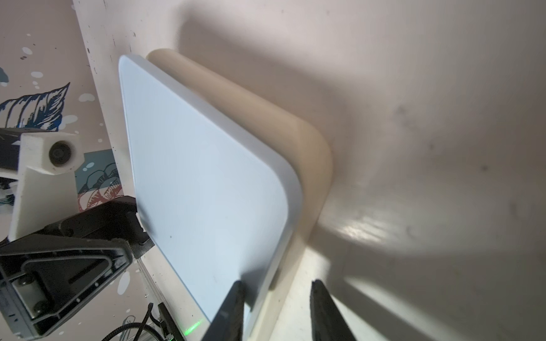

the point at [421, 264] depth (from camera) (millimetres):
61
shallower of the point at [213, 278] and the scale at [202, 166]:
scale at [202, 166]
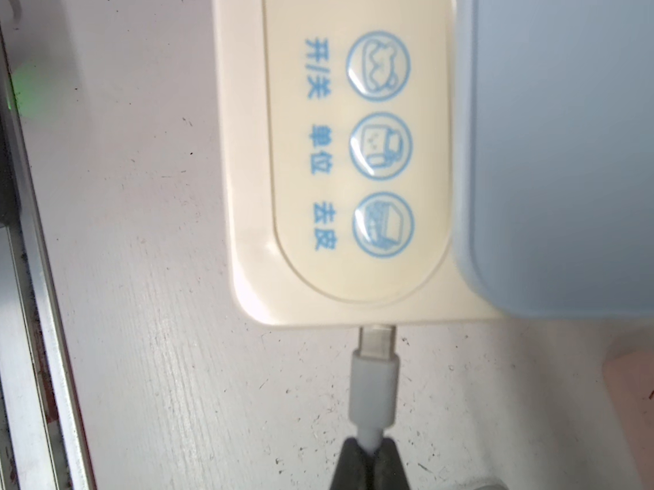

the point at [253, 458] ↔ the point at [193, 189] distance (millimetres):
190
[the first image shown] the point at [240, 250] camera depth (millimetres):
88
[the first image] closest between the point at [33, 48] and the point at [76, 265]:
point at [76, 265]
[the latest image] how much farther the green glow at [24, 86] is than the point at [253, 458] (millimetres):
54
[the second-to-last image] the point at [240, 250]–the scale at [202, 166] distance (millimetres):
36
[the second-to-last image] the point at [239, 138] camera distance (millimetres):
70
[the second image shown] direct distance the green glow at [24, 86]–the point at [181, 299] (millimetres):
208
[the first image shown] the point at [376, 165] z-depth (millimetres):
61
